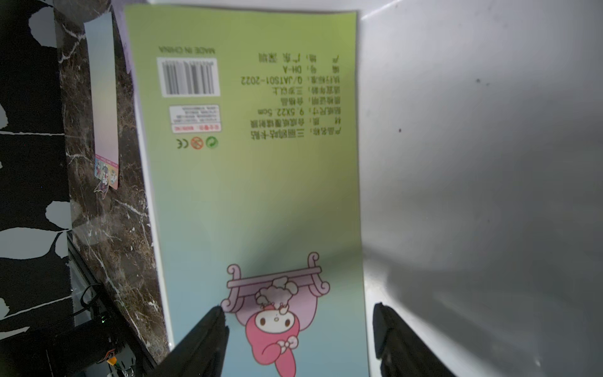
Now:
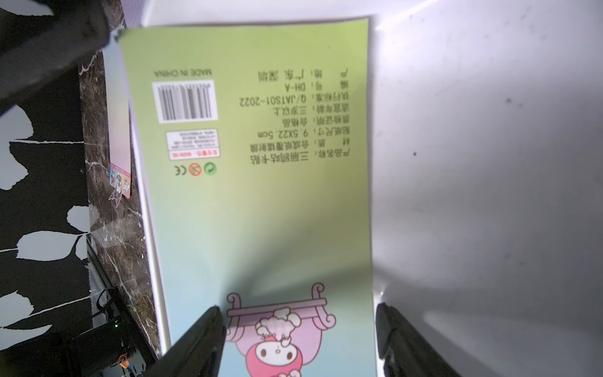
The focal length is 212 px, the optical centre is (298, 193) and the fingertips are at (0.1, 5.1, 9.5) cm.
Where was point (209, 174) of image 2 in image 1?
[210, 148]
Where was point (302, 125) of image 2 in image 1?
[299, 104]
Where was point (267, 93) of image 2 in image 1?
[267, 73]
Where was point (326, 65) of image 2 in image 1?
[320, 51]
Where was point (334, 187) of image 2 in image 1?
[328, 161]
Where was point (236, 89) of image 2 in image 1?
[238, 68]
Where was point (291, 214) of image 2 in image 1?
[290, 186]
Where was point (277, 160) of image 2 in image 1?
[276, 136]
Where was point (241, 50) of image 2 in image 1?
[243, 31]
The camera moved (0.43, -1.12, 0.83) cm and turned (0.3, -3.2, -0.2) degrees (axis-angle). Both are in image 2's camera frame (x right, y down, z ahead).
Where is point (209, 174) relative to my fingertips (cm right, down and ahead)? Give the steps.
Same point in image 1: (210, 148)
Lens distortion: small
Corrected for the turn = (210, 148) rotated by (-0.3, 3.2, 0.2) degrees = (224, 150)
Shift in y = 150 - 174 = -24 px
Pixels from centre = 150 - 193 = -43 px
Depth = (focal length · move down - pixels from centre · move ahead) / shift = (212 · (-1.12) - (-43) · 0.83) / (-24) = (-237.44 - (-35.69)) / (-24) = -201.75 / (-24) = 8.4 cm
Right of the camera = (x - centre x) · depth / focal length = (209 - 298) · 8.4 / 212 = -3.5 cm
Down from the camera = (y - centre y) · depth / focal length = (174 - 193) · 8.4 / 212 = -0.8 cm
From the fingertips = (right, down, depth) - fingertips = (-3.5, -0.8, 8.4) - (0.1, 5.1, 9.5) = (-3.6, -5.9, -1.1) cm
If I closed now, would that point be between the fingertips? no
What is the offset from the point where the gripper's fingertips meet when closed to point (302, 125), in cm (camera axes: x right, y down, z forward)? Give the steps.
Same point in image 1: (299, 104)
Lens distortion: small, but non-square pixels can throw off triangulation
Estimated depth ≈ 8.8 cm
Right of the camera ≈ 0.2 cm
Down from the camera ≈ -2.6 cm
From the fingertips = (right, down, depth) - fingertips = (0.2, -2.6, 8.8) - (0.1, 5.1, 9.5) = (0.1, -7.7, -0.7) cm
If I closed now, would that point be between the fingertips? no
